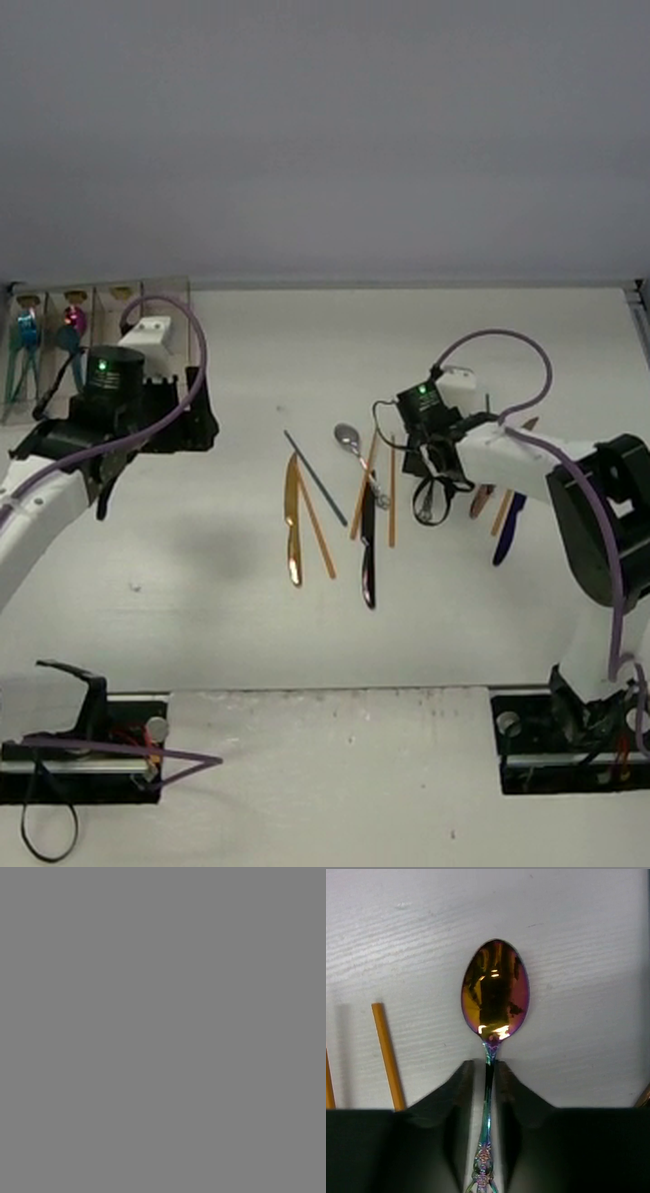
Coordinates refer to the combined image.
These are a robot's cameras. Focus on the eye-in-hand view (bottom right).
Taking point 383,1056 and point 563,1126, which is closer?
point 563,1126

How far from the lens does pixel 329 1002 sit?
144 millimetres

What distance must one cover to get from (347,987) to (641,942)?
0.156 meters

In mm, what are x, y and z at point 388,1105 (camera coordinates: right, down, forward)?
(-58, 43, 154)

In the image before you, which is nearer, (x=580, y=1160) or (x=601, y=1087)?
(x=580, y=1160)

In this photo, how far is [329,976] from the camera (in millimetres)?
141

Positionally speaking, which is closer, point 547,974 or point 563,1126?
point 563,1126

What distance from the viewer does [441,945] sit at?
0.138 meters

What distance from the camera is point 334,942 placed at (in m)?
0.138

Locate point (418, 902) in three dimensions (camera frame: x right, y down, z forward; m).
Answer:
(-0.035, -0.065, 0.134)

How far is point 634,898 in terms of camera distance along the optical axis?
133 millimetres

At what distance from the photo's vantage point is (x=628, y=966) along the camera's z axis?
0.138 m

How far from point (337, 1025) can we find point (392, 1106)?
56 millimetres

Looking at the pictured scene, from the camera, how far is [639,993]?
14.1 centimetres

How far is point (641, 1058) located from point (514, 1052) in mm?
70

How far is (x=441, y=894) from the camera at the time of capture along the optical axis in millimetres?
133

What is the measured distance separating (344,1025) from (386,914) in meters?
0.065

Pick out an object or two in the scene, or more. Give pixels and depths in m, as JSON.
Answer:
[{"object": "slim iridescent pink-gold metal spoon", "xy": [495, 991], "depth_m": 0.131}]
